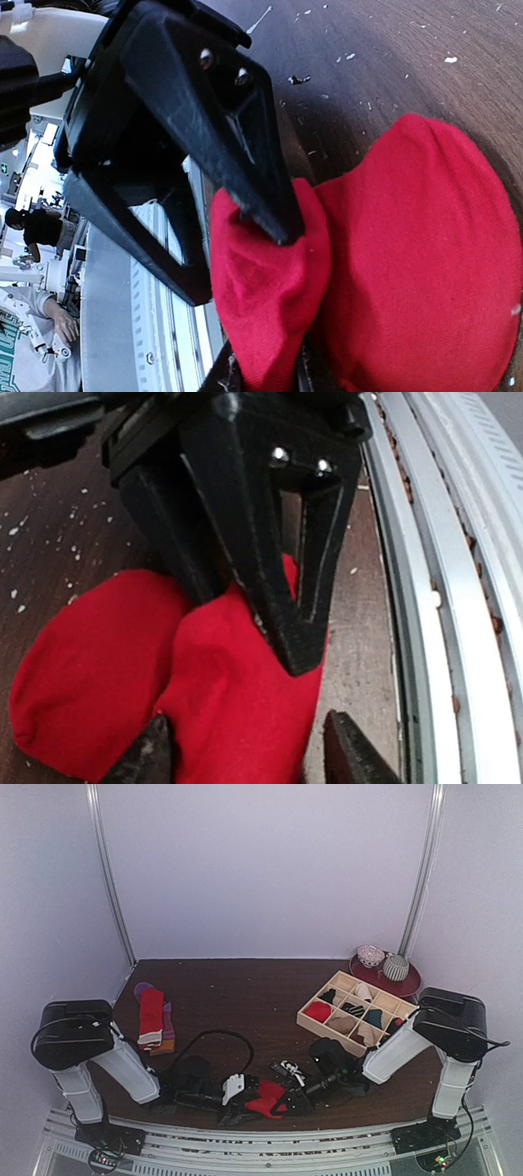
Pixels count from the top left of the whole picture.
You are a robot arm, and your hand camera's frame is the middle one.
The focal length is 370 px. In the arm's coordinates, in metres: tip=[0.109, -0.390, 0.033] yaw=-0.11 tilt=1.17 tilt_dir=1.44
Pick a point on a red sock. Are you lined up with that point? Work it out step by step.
Red sock: at (214, 706)
Going straight down, the gripper lands at: (250, 729)
Error right in the image ≈ -0.009 m
Error up in the image ≈ 0.003 m
Image right, in the arm's axes = (cos(yaw), sin(yaw)) = (cos(-0.11), sin(-0.11)) = (0.994, -0.110)
Image up, in the arm's axes = (-sin(yaw), cos(yaw)) = (0.110, 0.994)
Move = error right · image right + error up · image up = -0.009 · (0.994, -0.110) + 0.003 · (0.110, 0.994) = (-0.009, 0.004) m
Goal = tip + move = (0.109, -0.390) + (-0.009, 0.004) = (0.100, -0.386) m
Length of the move = √((-0.009)² + 0.004²) = 0.010 m
Lined up (within 0.02 m)? 0.010 < 0.02, so yes
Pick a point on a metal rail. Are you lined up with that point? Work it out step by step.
Metal rail: at (479, 540)
Going straight down, the gripper lands at: (250, 729)
Error right in the image ≈ 0.124 m
Error up in the image ≈ 0.093 m
Image right, in the arm's axes = (cos(yaw), sin(yaw)) = (cos(-0.11), sin(-0.11)) = (0.994, -0.110)
Image up, in the arm's axes = (-sin(yaw), cos(yaw)) = (0.110, 0.994)
Move = error right · image right + error up · image up = 0.124 · (0.994, -0.110) + 0.093 · (0.110, 0.994) = (0.133, 0.079) m
Goal = tip + move = (0.109, -0.390) + (0.133, 0.079) = (0.242, -0.311) m
Length of the move = √(0.133² + 0.079²) = 0.155 m
Lined up (within 0.02 m)? 0.155 ≥ 0.02, so no
